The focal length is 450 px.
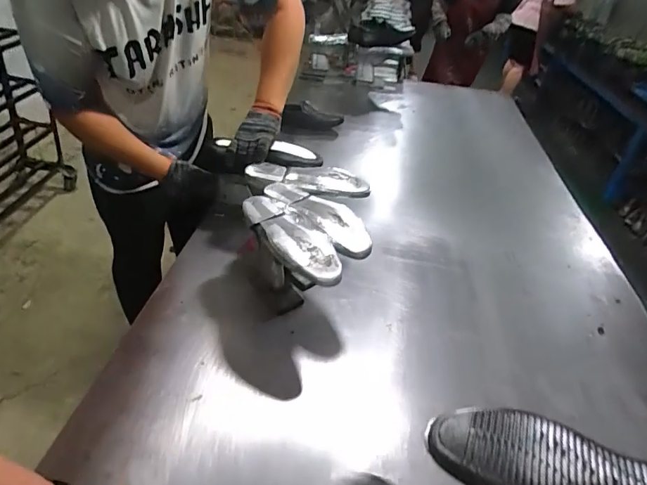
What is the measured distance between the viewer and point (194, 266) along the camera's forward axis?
0.965 m

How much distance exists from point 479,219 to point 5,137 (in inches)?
90.79

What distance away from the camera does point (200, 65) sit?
3.395ft

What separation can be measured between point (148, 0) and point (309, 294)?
2.107 ft

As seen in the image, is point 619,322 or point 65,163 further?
point 65,163

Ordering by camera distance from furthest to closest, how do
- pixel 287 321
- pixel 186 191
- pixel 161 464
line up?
pixel 186 191 > pixel 287 321 > pixel 161 464

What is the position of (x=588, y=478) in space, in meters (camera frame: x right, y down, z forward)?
(0.264, 0.235, 0.470)

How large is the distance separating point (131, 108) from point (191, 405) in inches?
26.28

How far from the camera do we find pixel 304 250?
2.427 ft

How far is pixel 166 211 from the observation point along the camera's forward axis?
1188 mm

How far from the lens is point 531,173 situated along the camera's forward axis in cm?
169.5

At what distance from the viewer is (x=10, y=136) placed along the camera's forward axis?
2216 mm

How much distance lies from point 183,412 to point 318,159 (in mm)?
614

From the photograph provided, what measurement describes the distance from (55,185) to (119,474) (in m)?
2.090

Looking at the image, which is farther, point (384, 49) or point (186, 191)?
point (384, 49)

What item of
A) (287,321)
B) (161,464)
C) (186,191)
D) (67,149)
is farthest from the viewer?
(67,149)

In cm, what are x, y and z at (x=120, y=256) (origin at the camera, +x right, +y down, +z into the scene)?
(-59.7, 4.0, 129.6)

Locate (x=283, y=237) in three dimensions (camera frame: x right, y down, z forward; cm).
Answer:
(-6.9, -0.9, 77.0)

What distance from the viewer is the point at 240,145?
3.337ft

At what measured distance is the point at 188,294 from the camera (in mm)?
905

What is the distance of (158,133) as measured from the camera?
105.8cm

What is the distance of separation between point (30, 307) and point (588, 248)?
6.319 ft

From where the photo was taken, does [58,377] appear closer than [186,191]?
No
